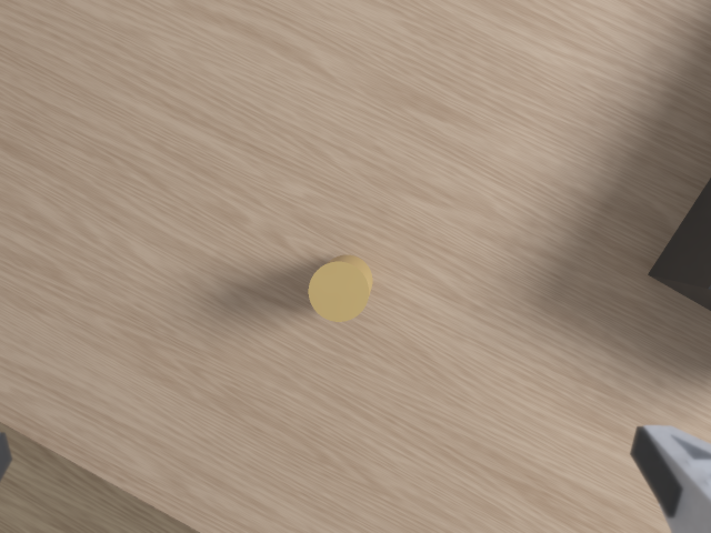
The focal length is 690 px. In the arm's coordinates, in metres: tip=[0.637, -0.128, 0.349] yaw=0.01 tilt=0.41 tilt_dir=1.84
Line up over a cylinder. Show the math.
Cylinder: pixel (341, 288)
Where the gripper would land: (374, 273)
Offset right in the image ≈ -0.017 m
Offset up in the image ≈ -0.003 m
Image right, in the arm's axes = (cos(yaw), sin(yaw)) = (cos(0.01), sin(0.01)) = (1.000, 0.010)
Image up, in the arm's axes = (-sin(yaw), cos(yaw)) = (-0.010, 1.000)
Move = offset right × image right + offset up × image up = -0.017 × (1.000, 0.010) + (-0.003) × (-0.010, 1.000) = (-0.017, -0.003) m
Goal = tip + move = (0.637, -0.128) + (-0.017, -0.003) = (0.620, -0.131) m
Distance to move = √((-0.017)² + (-0.003)²) = 0.017 m
Lined up before moving (within 0.02 m)? 0.017 < 0.02, so yes
